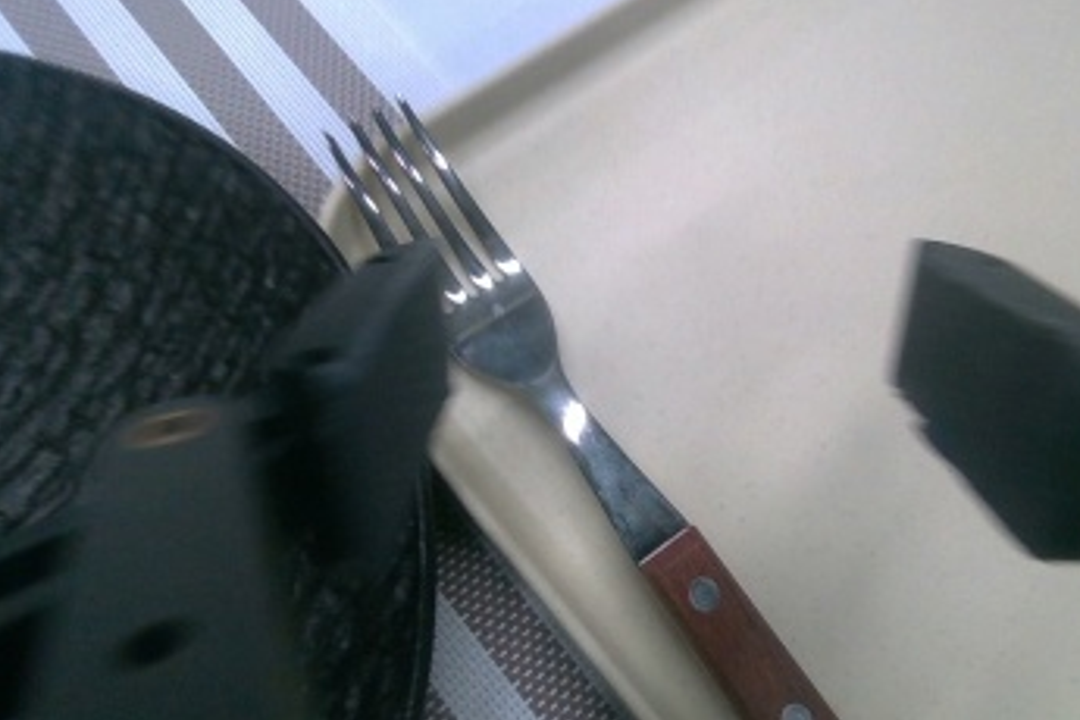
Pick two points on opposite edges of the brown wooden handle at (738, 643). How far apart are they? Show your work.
Real size ≈ 1.3 cm
Opposite edges: (708, 666), (766, 623)
Size in the image = √((766 - 708)² + (666 - 623)²) = 72 px
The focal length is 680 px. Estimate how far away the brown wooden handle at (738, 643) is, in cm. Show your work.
Depth = focal length × real size / size in the image = 680 × 1.3 / 72 = 12.3 cm
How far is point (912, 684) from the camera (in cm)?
13.4
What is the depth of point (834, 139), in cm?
17.4
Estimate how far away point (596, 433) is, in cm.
14.2
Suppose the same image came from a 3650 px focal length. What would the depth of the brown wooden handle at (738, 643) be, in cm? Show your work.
Depth = focal length × real size / size in the image = 3650 × 1.3 / 72 = 65.9 cm
